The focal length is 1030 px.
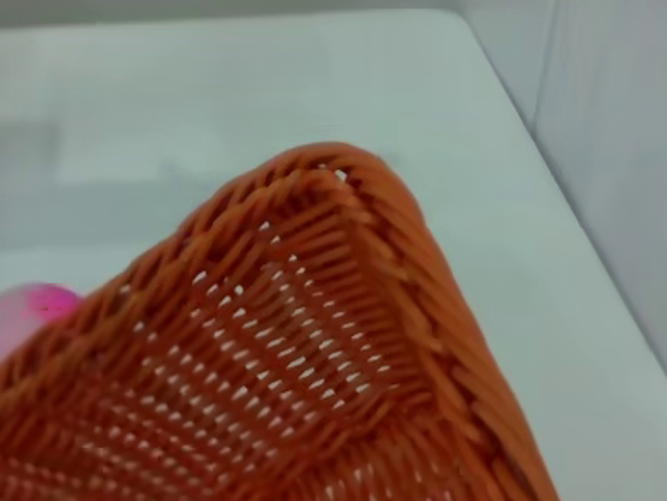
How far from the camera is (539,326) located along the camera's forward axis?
0.50 metres

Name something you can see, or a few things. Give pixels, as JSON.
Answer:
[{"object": "peach", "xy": [16, 330]}, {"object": "basket", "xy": [290, 467]}]

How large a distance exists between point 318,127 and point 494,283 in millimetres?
164

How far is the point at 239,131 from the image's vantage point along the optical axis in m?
0.63

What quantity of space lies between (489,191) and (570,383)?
0.14 metres

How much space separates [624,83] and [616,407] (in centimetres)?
15.0

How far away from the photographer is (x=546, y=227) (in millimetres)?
559

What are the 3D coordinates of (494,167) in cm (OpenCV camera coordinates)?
(9.2, -4.8, 60.0)

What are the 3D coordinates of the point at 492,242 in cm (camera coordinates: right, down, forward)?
(8.4, -0.4, 55.0)

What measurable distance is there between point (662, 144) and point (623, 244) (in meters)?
0.07

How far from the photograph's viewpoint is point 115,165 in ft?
1.98

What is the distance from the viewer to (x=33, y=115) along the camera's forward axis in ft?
2.11

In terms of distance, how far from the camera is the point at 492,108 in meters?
0.65

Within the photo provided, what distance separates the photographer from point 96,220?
56.5 cm

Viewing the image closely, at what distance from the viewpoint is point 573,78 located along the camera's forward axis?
21.52 inches
